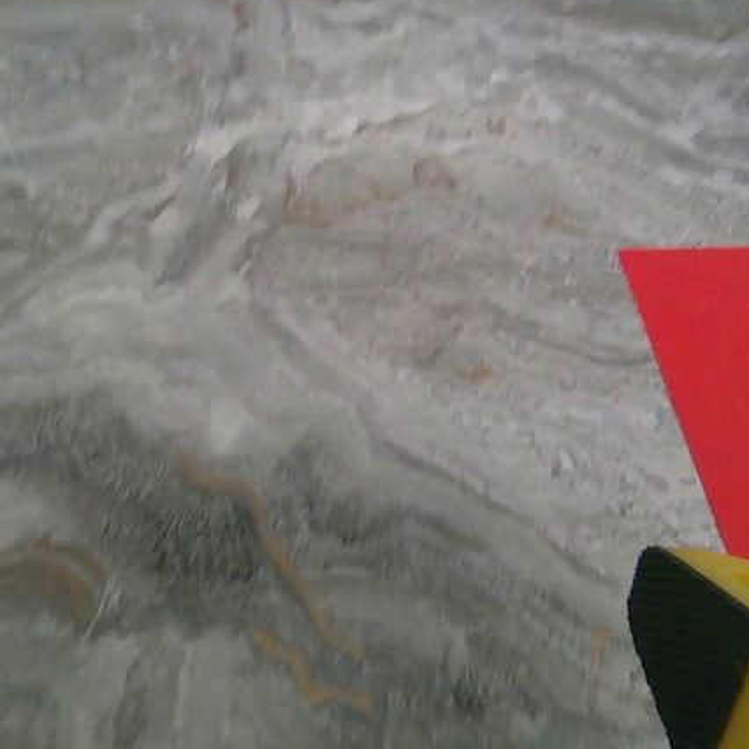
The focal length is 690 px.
- From the tips of the fingers, how far forward along the approach axis is the red paper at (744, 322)?
- 104 millimeters
- How far does the red paper sit to either side of the jaws?
- right by 123 millimeters
